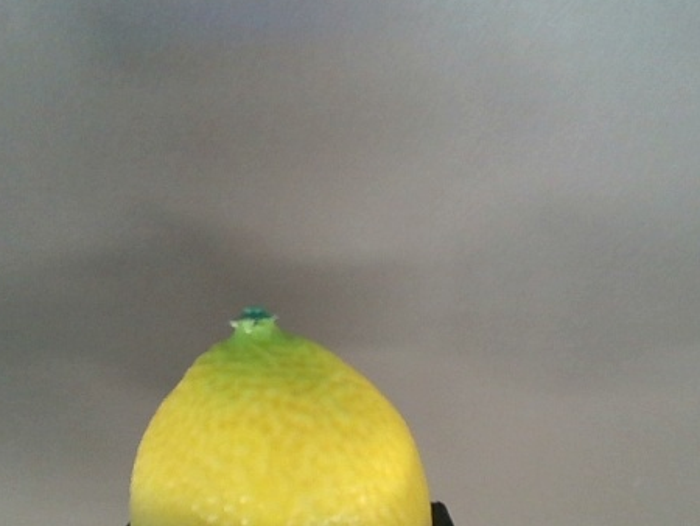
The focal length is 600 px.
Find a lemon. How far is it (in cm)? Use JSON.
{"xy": [279, 497], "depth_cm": 10.6}
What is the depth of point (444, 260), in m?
0.231
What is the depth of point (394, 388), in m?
0.261
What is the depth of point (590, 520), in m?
0.290
